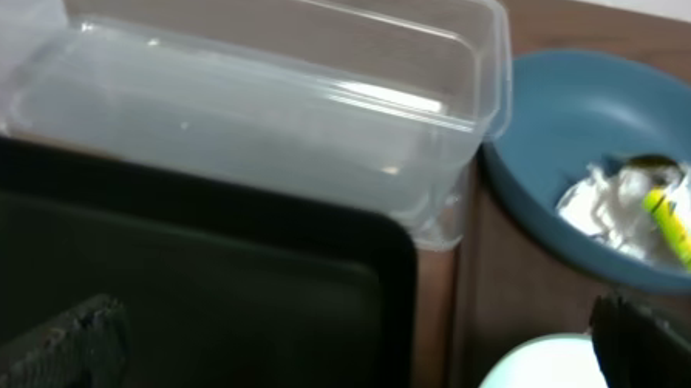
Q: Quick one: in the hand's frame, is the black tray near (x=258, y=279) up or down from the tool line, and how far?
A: down 11.6 centimetres
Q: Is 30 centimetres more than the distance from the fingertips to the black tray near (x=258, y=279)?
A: yes
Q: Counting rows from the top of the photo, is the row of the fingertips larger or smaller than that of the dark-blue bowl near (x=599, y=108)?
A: larger
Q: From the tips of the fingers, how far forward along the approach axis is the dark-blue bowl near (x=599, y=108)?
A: 30.2 centimetres
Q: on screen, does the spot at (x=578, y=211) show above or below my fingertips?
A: above
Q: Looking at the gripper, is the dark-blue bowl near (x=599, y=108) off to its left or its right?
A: right
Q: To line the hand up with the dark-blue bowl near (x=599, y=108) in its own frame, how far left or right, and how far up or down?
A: right 19.3 centimetres; down 8.1 centimetres
